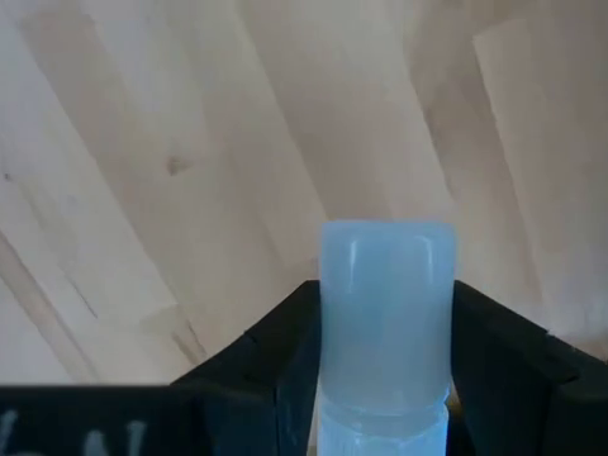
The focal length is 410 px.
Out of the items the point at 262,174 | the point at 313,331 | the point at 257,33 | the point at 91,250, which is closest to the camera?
the point at 313,331

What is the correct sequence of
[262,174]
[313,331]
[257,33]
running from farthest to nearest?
[262,174] → [257,33] → [313,331]

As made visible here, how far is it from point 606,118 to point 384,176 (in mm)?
169

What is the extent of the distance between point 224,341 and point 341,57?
0.245m

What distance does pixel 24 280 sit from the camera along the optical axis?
34.7 centimetres

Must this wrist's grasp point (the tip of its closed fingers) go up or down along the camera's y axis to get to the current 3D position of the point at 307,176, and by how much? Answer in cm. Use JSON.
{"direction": "up", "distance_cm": 5.6}

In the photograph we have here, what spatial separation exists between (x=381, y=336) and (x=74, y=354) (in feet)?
1.169

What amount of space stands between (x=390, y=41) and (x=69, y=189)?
0.844ft

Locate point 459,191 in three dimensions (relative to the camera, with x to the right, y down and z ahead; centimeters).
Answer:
(11.9, -2.8, 30.6)

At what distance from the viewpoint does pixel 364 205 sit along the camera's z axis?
0.313m

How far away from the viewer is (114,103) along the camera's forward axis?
298 mm

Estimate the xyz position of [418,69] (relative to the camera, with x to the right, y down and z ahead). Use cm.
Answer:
(8.0, -11.1, 28.0)

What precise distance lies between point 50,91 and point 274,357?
311 mm

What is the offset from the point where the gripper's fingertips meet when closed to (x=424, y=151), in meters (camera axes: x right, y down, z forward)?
(0.070, -0.075, 0.190)

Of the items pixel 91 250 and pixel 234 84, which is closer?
pixel 234 84

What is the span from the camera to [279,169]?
0.307m

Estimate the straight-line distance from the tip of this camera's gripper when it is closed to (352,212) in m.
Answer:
0.210

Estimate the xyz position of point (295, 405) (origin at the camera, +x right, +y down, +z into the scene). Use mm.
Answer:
(-1, 31, 72)

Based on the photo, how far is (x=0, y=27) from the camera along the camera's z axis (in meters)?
0.287

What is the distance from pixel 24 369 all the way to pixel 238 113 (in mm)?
292

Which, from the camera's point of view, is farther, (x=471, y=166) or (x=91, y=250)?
(x=91, y=250)

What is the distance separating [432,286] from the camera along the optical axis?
0.092 m

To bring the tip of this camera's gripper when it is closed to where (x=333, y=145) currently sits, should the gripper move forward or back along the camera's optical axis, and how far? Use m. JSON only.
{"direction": "forward", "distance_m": 0.192}

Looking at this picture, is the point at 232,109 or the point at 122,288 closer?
the point at 232,109

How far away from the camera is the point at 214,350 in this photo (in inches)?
14.17

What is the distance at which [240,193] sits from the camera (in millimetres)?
315

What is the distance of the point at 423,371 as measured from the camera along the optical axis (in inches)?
3.73
